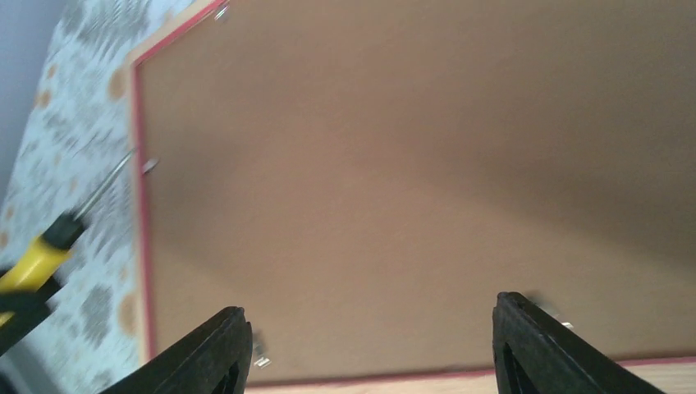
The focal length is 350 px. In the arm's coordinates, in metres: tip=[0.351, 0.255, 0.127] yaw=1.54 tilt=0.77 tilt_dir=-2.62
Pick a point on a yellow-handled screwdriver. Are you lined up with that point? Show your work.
Yellow-handled screwdriver: pixel (47, 254)
Spot straight below the gripper: (448, 297)
Offset right in the picture ≈ -0.173 m
Offset up in the picture ≈ 0.022 m
Picture right, in the arm's axes = (cos(yaw), sin(yaw)) = (cos(1.54), sin(1.54)) = (0.031, 1.000)
Picture up, in the arm's axes = (-sin(yaw), cos(yaw)) = (-1.000, 0.031)
Move = offset right * picture right + offset up * picture up = -0.173 * (0.031, 1.000) + 0.022 * (-1.000, 0.031) = (-0.027, -0.172) m
Target = tip + move = (0.351, 0.255) + (-0.027, -0.172) = (0.324, 0.083) m
Distance to move = sqrt((-0.027)^2 + (-0.172)^2) = 0.174 m
Lined up (within 0.02 m)? 0.174 >= 0.02, so no
